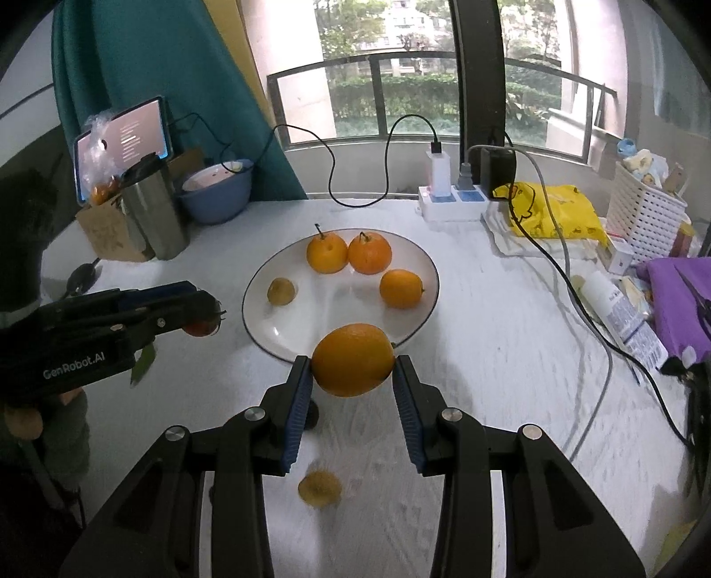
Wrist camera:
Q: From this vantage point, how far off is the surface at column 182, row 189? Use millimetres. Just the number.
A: 389
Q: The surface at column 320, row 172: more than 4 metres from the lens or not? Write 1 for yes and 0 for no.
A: 0
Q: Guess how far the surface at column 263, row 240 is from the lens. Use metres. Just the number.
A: 0.373
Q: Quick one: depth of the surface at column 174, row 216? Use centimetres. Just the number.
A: 35.9
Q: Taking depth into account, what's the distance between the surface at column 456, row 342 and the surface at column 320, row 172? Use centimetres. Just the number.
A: 193.8
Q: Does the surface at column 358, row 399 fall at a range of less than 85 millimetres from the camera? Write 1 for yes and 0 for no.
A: 0
